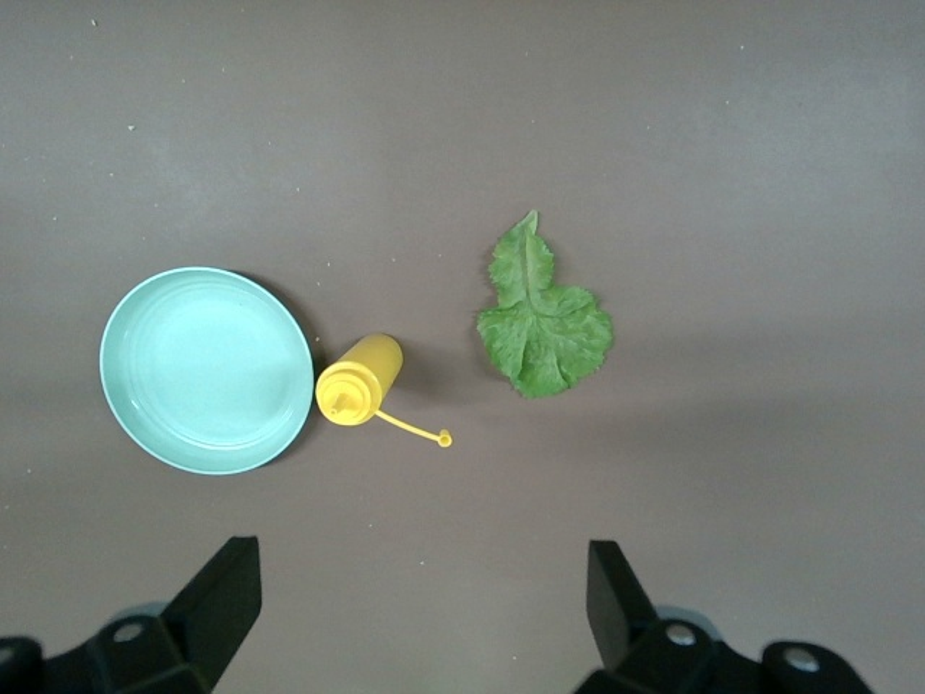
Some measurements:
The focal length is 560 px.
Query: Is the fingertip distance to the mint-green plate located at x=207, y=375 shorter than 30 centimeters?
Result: no
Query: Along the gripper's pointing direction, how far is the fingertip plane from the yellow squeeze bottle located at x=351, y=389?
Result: 22.7 centimeters
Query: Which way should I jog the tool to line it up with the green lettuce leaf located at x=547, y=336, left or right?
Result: right
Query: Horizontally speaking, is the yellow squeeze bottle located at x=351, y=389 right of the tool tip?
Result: no
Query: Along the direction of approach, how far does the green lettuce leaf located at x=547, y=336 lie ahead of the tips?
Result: 36.7 centimeters
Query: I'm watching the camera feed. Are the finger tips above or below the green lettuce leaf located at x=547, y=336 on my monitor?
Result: below
